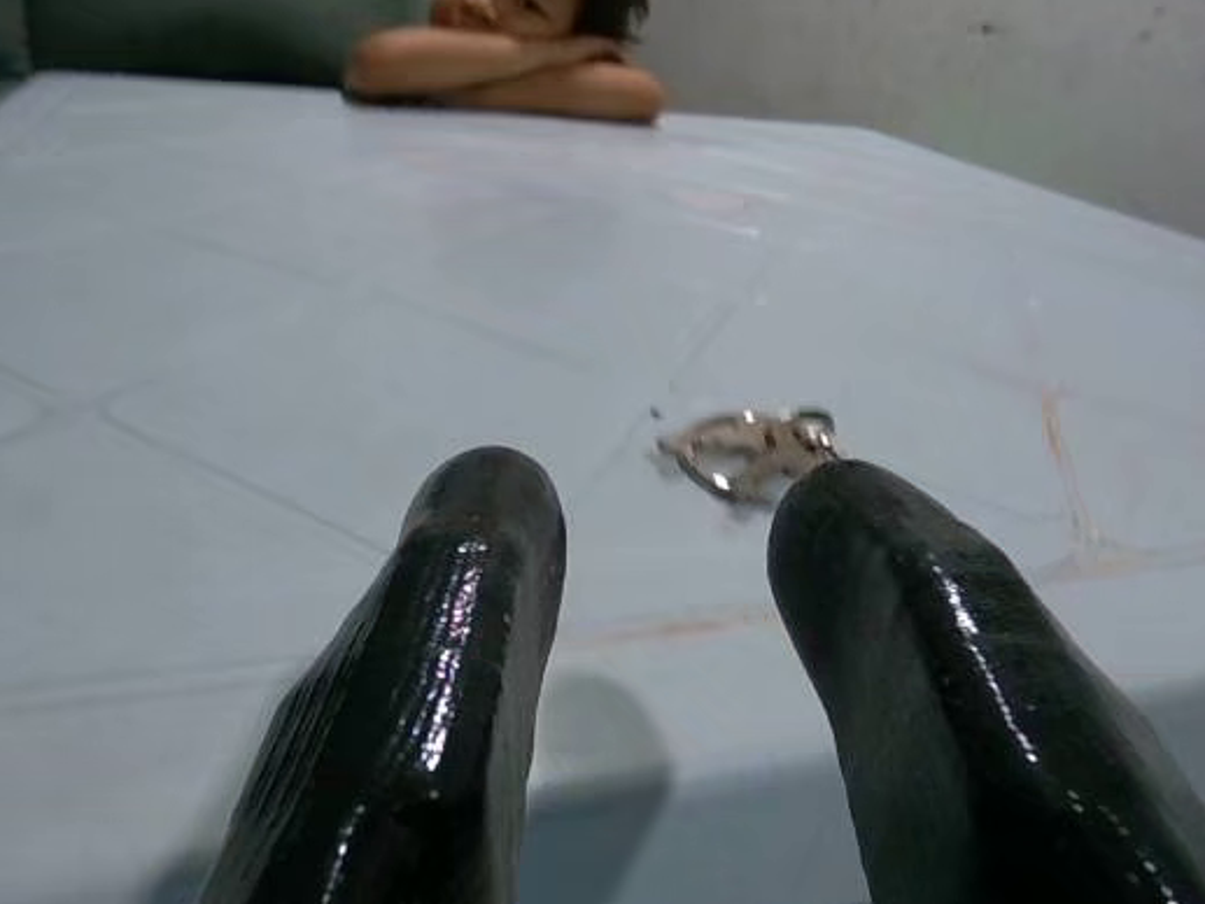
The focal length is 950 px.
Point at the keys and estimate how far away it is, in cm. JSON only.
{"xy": [751, 446], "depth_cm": 23.7}
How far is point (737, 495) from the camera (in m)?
0.214
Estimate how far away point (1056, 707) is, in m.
0.062
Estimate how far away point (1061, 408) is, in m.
0.295
